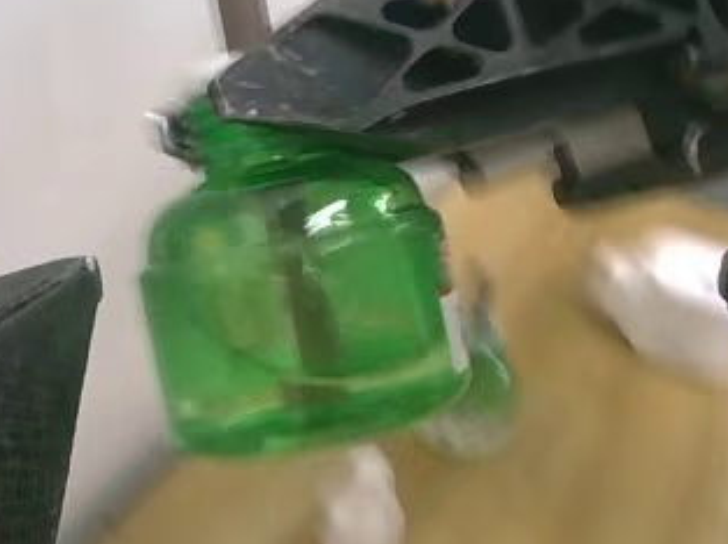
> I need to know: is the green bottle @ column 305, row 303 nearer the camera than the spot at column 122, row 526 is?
Yes
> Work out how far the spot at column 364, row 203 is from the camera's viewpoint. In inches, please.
Somewhere near 4.5 in.
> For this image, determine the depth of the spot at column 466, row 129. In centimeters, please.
Looks like 11.9 cm.
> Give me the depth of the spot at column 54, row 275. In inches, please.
3.6 in or so.
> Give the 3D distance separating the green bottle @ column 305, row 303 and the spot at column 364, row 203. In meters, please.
Just about 0.014 m.
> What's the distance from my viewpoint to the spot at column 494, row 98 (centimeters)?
About 11.8 cm from the camera.
